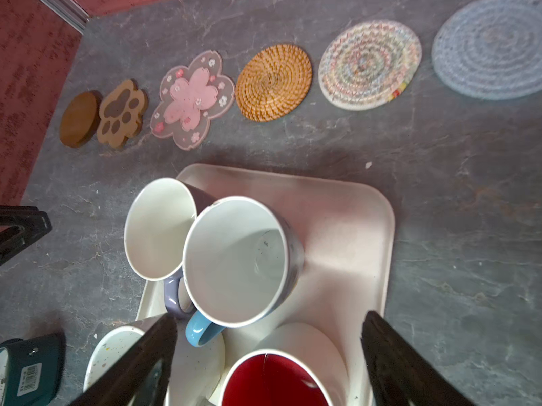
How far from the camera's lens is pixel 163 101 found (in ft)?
1.214

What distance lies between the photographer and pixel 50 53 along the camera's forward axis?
0.523m

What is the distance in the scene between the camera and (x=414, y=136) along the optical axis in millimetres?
231

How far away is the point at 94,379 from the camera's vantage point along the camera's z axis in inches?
7.71

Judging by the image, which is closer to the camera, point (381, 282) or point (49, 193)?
point (381, 282)

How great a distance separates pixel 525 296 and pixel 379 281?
10.2cm

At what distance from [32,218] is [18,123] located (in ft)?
1.768

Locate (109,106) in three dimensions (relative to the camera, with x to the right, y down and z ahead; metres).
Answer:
(-0.301, -0.168, 0.414)

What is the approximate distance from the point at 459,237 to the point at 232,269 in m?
0.203

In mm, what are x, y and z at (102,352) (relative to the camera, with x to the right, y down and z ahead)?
(-146, 121, 197)

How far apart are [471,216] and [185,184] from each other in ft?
0.837

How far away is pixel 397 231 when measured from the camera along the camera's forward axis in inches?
8.65

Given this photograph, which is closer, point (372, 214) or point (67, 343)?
point (372, 214)

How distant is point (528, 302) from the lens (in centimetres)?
18.1

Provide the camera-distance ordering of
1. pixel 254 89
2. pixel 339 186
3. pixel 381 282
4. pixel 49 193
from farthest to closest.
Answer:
pixel 49 193 → pixel 254 89 → pixel 339 186 → pixel 381 282

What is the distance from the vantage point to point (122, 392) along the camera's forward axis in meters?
0.062

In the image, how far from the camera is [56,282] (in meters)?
0.378

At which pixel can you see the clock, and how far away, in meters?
(50, 352), 0.324 meters
